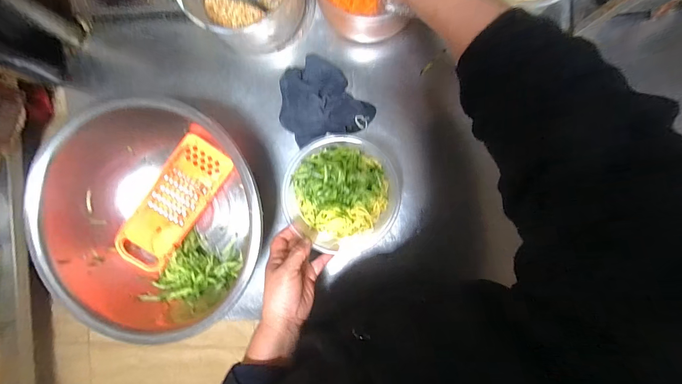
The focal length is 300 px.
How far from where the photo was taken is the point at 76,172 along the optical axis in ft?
1.511

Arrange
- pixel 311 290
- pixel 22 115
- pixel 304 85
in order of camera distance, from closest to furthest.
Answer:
pixel 311 290 < pixel 304 85 < pixel 22 115

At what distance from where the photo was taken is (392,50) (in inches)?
18.97

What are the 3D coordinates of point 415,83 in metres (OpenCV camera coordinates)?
(0.120, -0.175, 0.485)

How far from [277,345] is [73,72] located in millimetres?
600

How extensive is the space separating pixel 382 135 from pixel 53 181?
19.54 inches

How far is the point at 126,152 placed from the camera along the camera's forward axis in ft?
1.644

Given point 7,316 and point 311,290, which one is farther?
point 7,316

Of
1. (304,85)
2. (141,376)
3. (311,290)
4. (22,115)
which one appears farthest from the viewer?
(141,376)

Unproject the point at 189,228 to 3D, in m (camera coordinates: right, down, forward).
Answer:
(-0.253, 0.061, 0.505)

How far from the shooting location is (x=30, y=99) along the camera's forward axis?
4.181 feet

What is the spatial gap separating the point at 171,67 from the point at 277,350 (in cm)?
49.0

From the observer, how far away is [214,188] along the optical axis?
19.69 inches

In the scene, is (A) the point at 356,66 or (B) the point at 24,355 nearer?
(A) the point at 356,66

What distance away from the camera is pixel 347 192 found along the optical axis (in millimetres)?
424

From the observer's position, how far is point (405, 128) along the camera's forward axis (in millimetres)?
487

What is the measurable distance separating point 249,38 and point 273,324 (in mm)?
402

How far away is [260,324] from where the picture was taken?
0.369 metres

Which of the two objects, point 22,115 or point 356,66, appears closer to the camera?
point 356,66

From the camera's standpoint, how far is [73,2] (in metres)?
0.508

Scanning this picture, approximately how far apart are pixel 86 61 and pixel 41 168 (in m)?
0.239

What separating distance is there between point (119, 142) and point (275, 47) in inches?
11.50

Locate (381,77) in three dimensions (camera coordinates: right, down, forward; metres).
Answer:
(0.065, -0.185, 0.488)
